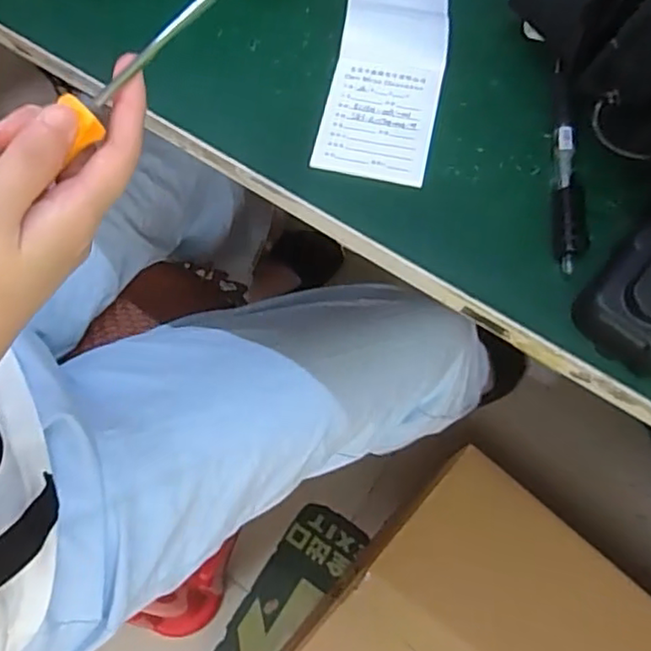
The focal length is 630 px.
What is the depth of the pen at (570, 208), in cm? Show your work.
Opposite edges: (567, 123), (572, 274)
True size across the view ~ 8.3 cm
Apparent size = sqrt((572 - 567)**2 + (274 - 123)**2) = 151 px
Depth = focal length * true size / apparent size = 630 * 8.3 / 151 = 34.6 cm
